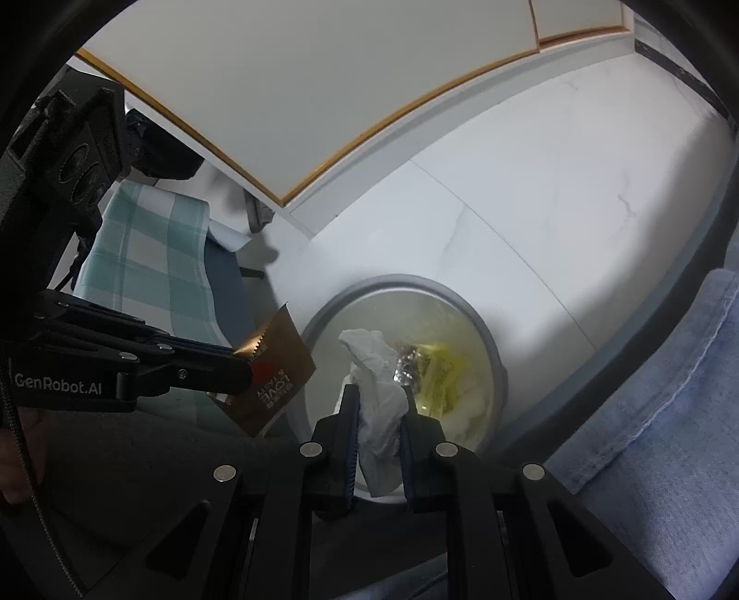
Q: From where the camera is, is the spot at <462, 315> the more distant one compared to the spot at <496, 324>? Reply YES or NO.
A: NO
Q: Let me know the depth of the spot at <236, 147>. No need to be exact. Write numbers in words.
A: thirty-eight centimetres
Q: How much more remote from the camera is the spot at <396, 187> than the spot at <299, 134>? No need to be exact. Write numbers in words.
A: eighteen centimetres
